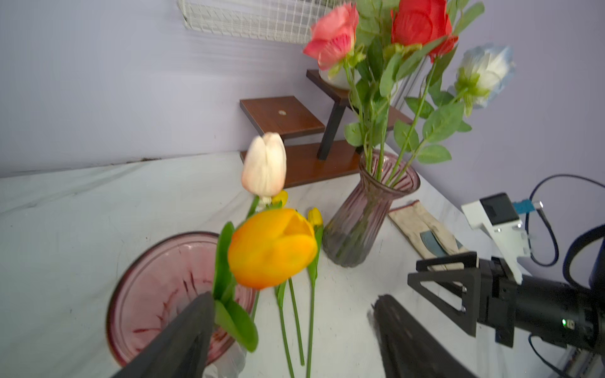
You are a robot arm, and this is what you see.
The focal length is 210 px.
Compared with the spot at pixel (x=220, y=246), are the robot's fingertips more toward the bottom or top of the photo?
bottom
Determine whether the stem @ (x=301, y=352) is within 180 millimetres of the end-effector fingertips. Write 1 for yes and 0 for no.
0
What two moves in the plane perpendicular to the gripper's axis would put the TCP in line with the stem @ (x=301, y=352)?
right 6 millimetres, down 273 millimetres
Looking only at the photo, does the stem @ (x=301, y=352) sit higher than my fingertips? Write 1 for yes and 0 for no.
0
